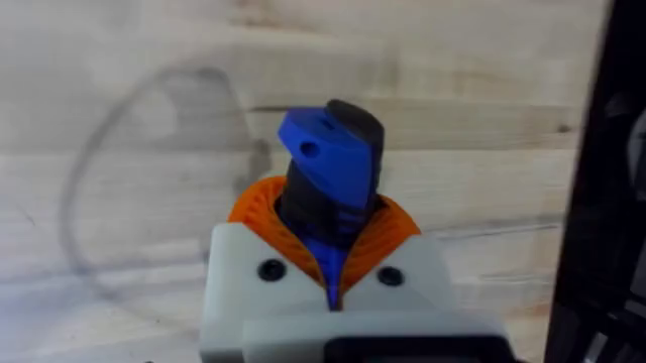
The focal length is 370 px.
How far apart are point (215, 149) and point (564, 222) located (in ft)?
1.32

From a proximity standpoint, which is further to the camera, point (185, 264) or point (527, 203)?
point (527, 203)

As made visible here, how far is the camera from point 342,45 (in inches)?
11.63

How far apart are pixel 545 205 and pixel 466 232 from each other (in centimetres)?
10.8

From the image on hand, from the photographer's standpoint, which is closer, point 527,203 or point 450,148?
point 450,148

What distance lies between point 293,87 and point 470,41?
0.560 ft

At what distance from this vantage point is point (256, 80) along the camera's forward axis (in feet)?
0.92

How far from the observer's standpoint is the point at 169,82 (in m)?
0.26

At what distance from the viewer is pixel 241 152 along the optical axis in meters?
0.29

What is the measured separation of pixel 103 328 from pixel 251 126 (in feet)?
0.62

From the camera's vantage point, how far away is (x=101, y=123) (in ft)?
0.82

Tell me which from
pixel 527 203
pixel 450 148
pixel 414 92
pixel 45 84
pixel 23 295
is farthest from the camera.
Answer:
pixel 527 203

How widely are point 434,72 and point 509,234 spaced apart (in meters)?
0.20

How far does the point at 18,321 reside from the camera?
0.26m

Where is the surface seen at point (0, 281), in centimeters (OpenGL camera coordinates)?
(-22.3, -7.2, -25.1)

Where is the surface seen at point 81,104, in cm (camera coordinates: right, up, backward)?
(-16.4, 4.8, -24.5)

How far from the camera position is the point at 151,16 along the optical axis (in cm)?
24.6

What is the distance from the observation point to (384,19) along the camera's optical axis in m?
0.30

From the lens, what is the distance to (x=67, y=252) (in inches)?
10.30

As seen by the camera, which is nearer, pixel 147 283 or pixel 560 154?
pixel 147 283

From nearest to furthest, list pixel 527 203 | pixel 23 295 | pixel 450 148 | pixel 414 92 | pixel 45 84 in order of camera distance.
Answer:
pixel 45 84 < pixel 23 295 < pixel 414 92 < pixel 450 148 < pixel 527 203

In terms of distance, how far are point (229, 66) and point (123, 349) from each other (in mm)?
234

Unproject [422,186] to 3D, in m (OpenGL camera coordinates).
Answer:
(0.091, -0.009, -0.353)
